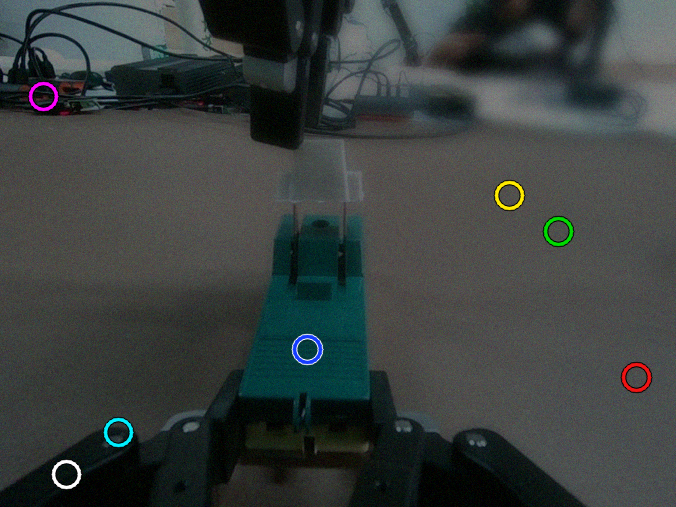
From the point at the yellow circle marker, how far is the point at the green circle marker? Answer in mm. 72 mm.
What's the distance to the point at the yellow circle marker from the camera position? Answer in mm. 363 mm.
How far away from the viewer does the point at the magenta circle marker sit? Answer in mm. 630 mm.
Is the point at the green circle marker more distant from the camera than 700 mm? No.
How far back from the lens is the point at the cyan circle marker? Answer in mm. 111 mm.
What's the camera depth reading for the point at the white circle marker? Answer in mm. 95 mm.
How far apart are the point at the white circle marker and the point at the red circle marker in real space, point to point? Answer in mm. 212 mm.
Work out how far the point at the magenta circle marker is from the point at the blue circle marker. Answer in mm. 718 mm.
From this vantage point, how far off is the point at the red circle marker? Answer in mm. 179 mm.
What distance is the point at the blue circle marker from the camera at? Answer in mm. 148 mm.
